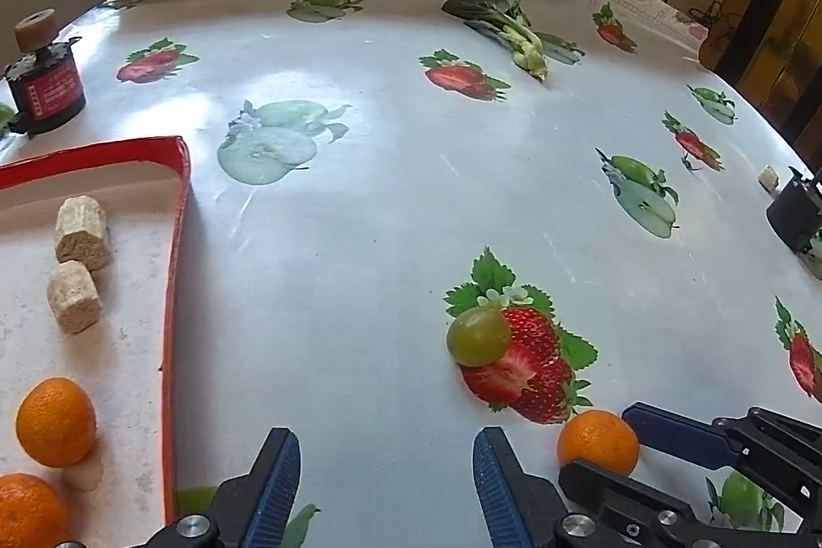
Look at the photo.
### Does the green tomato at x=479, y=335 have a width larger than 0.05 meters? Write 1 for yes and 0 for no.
0

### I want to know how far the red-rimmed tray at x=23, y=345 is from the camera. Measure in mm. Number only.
166

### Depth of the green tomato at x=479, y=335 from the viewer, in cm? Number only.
18.5

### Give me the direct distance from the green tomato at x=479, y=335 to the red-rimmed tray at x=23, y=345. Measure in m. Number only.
0.214

